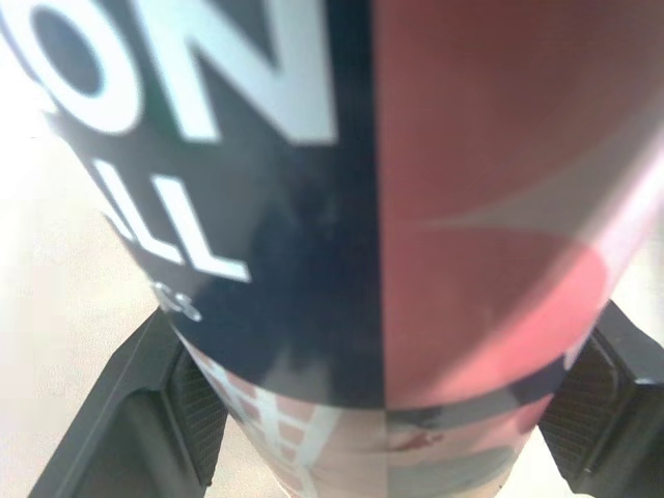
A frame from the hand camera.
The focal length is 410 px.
**Tell me the distance from the viewpoint to the spot at pixel <178, 426>. Measure in cm. Just the number.**
6.2

**Tell me the distance from the viewpoint to the spot at pixel <183, 363>. Measure in cm. Just the number.**
6.1

**Tell me the distance from the viewpoint to the spot at pixel <483, 153>. Measure in cm. Just the number.**
3.5

